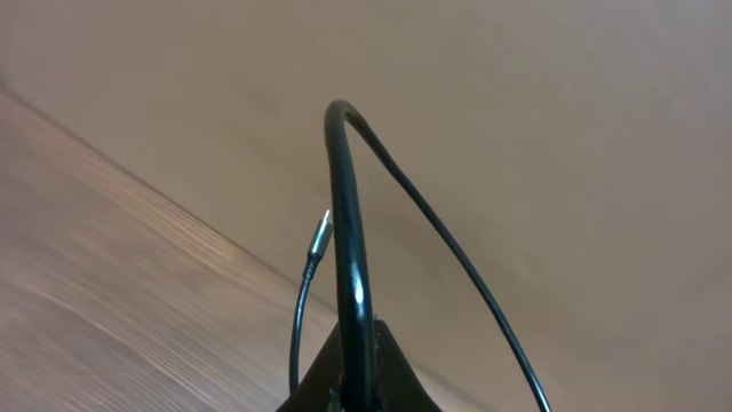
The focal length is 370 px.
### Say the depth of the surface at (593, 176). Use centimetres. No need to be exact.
26 cm

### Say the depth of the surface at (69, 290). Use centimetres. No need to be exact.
40 cm

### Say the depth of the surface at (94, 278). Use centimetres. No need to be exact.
41 cm

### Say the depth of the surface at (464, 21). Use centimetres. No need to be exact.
24 cm

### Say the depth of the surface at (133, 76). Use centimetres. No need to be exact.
41 cm

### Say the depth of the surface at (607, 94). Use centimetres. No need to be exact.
23 cm

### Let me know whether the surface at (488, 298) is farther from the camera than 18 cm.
yes

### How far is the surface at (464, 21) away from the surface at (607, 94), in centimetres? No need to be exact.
10 cm

